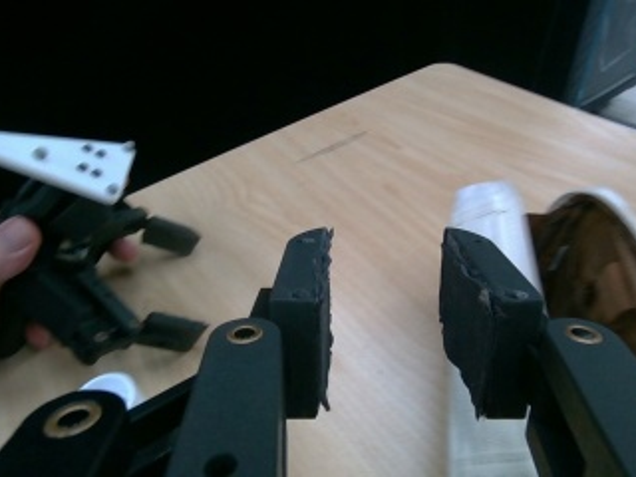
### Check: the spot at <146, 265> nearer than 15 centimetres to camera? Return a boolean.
False

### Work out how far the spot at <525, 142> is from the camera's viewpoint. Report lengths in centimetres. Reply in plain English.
From the viewpoint of this photo, the spot at <525, 142> is 42.4 centimetres away.

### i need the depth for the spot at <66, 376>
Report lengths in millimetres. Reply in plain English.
From where the picture was taken, the spot at <66, 376> is about 296 millimetres away.

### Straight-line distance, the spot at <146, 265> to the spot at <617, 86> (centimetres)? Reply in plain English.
Straight-line distance, the spot at <146, 265> to the spot at <617, 86>: 187.2 centimetres.

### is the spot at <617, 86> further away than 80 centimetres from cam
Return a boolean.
True

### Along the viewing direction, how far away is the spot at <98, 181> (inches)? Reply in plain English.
Looking through the camera, the spot at <98, 181> is about 9.4 inches away.

